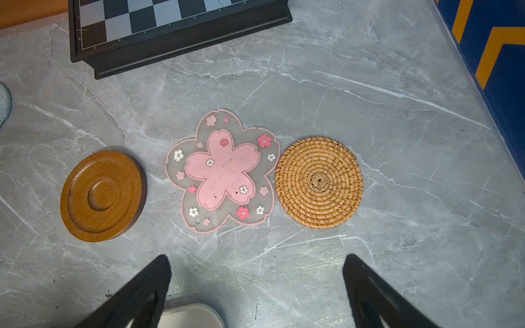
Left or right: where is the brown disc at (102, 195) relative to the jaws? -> Left.
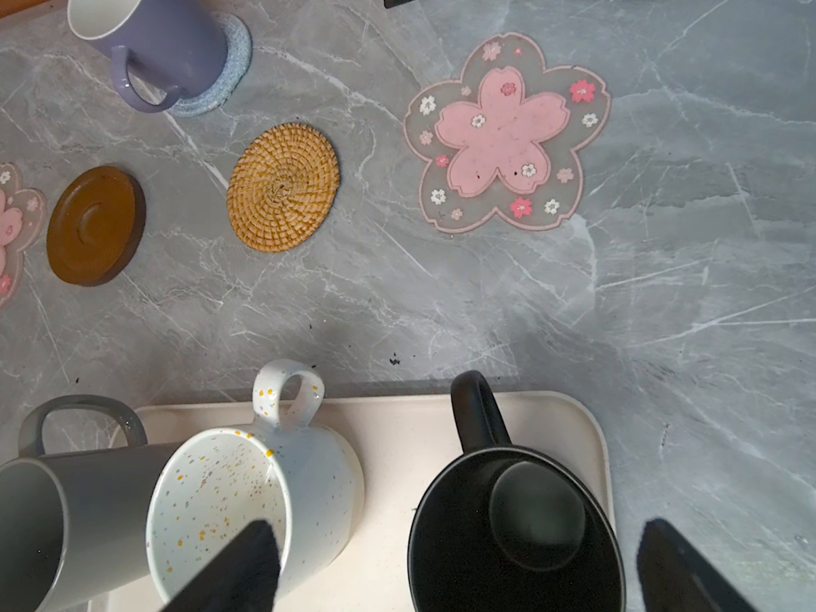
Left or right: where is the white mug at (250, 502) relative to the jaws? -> Left.
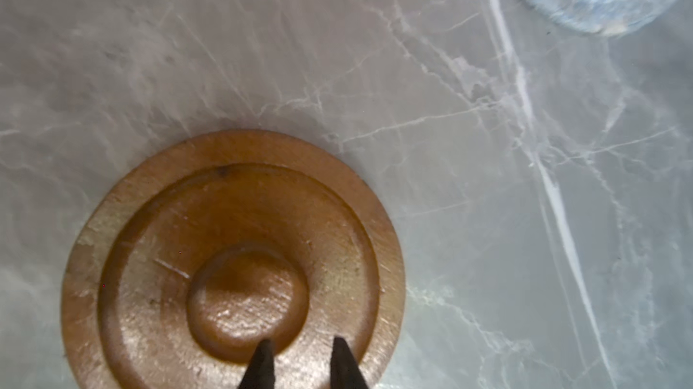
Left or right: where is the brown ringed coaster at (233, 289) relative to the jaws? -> Left.
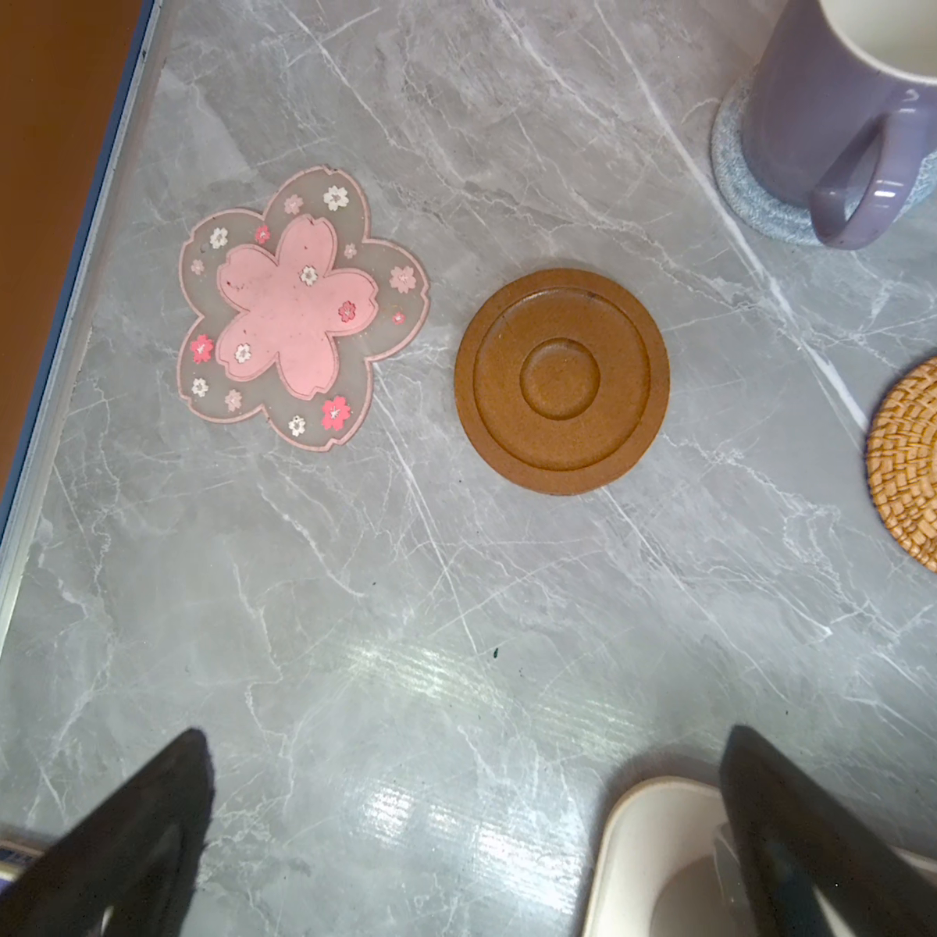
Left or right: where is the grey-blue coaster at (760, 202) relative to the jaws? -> Right.
